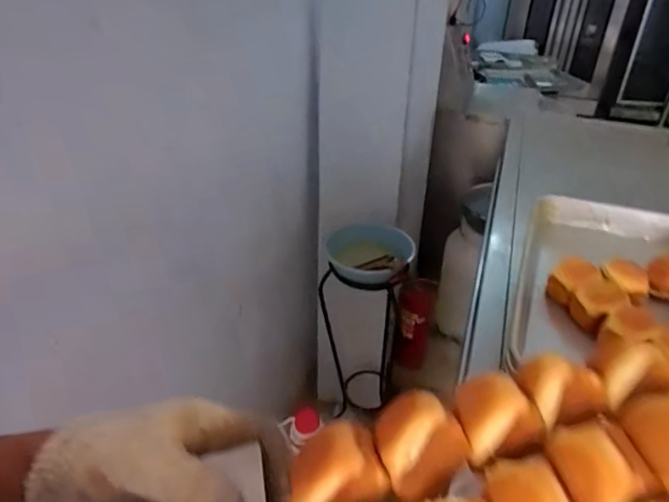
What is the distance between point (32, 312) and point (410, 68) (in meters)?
1.066

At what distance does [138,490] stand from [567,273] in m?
0.506

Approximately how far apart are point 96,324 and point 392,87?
97.2 cm

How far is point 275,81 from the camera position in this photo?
1.373 meters

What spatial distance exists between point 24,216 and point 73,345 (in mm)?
308

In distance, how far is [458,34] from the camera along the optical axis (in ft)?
5.982

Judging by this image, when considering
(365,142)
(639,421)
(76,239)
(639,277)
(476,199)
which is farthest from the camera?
(476,199)

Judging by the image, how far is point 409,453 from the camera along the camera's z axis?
10.76 inches

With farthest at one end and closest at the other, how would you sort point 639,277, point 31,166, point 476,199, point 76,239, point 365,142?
point 476,199, point 365,142, point 76,239, point 31,166, point 639,277

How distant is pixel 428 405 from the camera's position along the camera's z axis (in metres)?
0.291

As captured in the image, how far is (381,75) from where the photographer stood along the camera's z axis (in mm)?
1339

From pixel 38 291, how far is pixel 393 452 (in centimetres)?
77.4

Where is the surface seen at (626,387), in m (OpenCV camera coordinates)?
(0.188, 0.087, 0.291)

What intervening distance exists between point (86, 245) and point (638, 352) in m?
0.789

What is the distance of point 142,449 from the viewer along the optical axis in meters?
0.303

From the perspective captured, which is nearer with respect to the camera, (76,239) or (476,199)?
(76,239)

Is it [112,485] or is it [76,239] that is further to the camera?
[76,239]

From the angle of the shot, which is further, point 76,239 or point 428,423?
point 76,239

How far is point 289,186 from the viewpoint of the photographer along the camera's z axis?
1716mm

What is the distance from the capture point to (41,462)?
12.30 inches

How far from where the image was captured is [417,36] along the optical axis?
1.309m

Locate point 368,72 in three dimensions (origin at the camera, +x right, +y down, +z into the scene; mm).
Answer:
(99, -503, 1327)

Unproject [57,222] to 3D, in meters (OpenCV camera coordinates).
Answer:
(-0.411, -0.043, 0.743)
